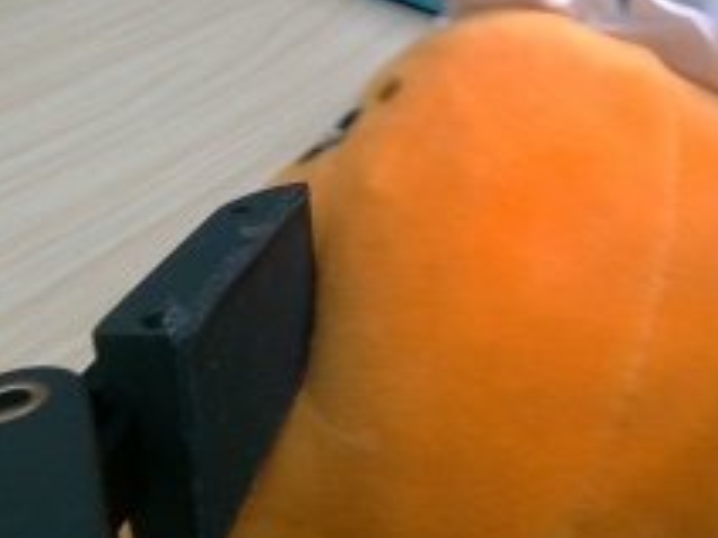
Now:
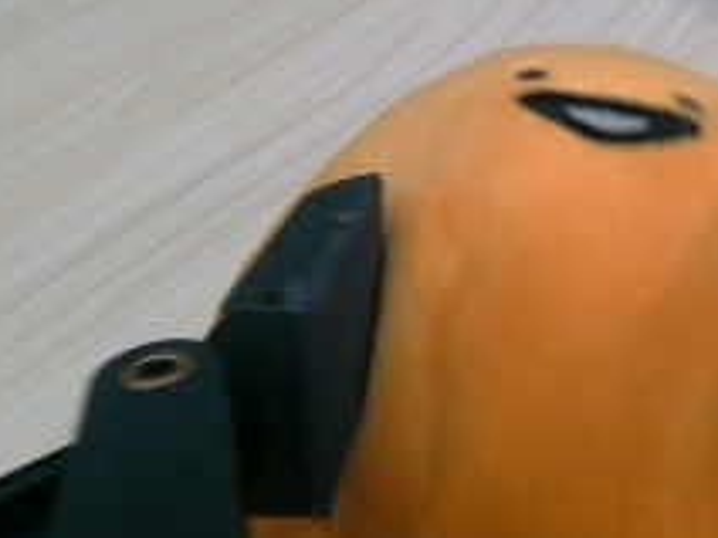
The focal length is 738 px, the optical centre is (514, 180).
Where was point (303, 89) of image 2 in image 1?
[67, 113]
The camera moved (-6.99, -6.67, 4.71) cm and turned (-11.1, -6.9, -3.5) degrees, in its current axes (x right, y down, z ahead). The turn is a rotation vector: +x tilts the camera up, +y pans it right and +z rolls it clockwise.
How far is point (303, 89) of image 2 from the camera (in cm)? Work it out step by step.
Same point in image 1: (67, 113)
Lens distortion: small
With the camera's turn undone = (67, 113) rotated by (11.1, 6.9, 3.5) degrees = (175, -51)
Parallax in y = -51 - 89 = -140 px
Pixels from centre = -51 - 180 = -231 px
Depth = (focal length × move down - pixels from centre × move ahead) / parallax = (738 × (-6.67) - (-231) × 4.71) / (-140) = (-4922.46 - (-1088.01)) / (-140) = -3834.45 / (-140) = 27.4 cm
